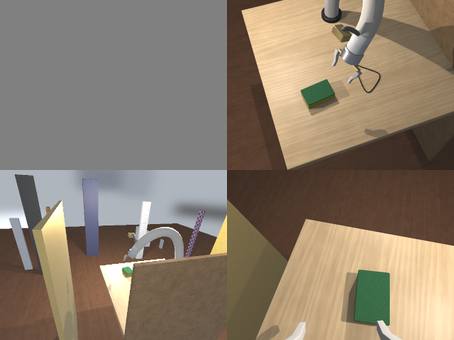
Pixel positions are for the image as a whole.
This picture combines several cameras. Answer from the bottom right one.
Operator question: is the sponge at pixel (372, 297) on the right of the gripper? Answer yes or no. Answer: Yes
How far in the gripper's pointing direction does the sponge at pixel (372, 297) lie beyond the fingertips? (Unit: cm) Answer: 15.9 cm
